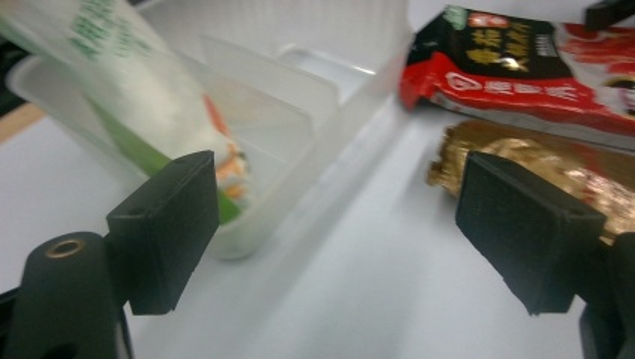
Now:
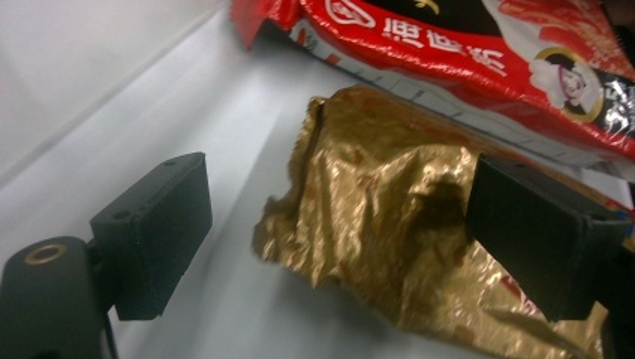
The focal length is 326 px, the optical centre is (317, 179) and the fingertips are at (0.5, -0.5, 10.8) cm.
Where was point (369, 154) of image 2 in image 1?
[476, 144]
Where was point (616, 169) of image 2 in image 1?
out of view
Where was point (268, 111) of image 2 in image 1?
[422, 139]
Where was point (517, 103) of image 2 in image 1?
[585, 116]
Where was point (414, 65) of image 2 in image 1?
[505, 104]
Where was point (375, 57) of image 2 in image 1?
[481, 104]
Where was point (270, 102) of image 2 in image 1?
[422, 134]
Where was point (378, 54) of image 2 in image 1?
[482, 102]
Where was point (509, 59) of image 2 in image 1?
[579, 89]
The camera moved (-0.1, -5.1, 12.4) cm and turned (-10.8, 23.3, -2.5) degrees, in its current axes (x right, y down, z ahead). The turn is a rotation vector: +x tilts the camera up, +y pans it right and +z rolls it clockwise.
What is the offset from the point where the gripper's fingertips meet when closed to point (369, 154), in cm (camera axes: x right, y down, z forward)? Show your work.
Match in image 1: (476, 144)
Lens distortion: small
With the camera's turn undone = (476, 144) rotated by (10.8, -23.3, 2.5) degrees = (337, 90)
Disparity in y = 90 - 154 = -64 px
Pixels from centre = 90 - 179 = -89 px
Depth = (focal length * move down - pixels from centre * move ahead) / disparity = (326 * (-5.1) - (-89) * 12.4) / (-64) = (-1662.6 - (-1103.6)) / (-64) = -559 / (-64) = 8.7 cm
Right of the camera = (x - centre x) * depth / focal length = (369 - 317) * 8.7 / 326 = 1.4 cm
Down from the camera = (y - centre y) * depth / focal length = (154 - 179) * 8.7 / 326 = -0.7 cm
From the fingertips = (right, down, depth) - fingertips = (1.4, -0.7, 8.7) - (0.5, -0.5, 10.8) = (0.9, -0.2, -2.1) cm
Would the fingertips close on that exact spot? yes
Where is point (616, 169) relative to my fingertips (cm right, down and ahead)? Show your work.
Match in image 1: out of view, so can't triangulate
Depth by eye ≈ 16.1 cm
Right of the camera = (x - centre x) * depth / focal length = (616 - 317) * 16.1 / 326 = 14.8 cm
Down from the camera = (y - centre y) * depth / focal length = (169 - 179) * 16.1 / 326 = -0.5 cm
From the fingertips = (right, down, depth) - fingertips = (14.8, -0.5, 16.1) - (0.5, -0.5, 10.8) = (14.3, 0.0, 5.3) cm
Would the fingertips close on that exact spot? no
